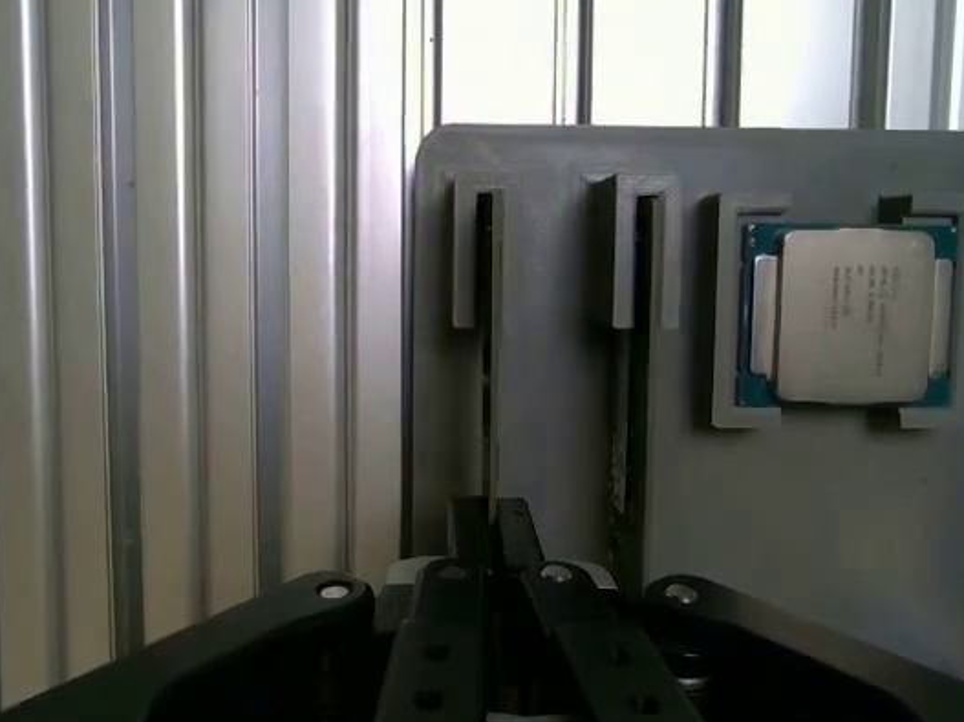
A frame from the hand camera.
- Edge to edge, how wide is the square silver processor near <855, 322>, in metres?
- 0.04 m
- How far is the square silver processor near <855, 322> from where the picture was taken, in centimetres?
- 17 cm
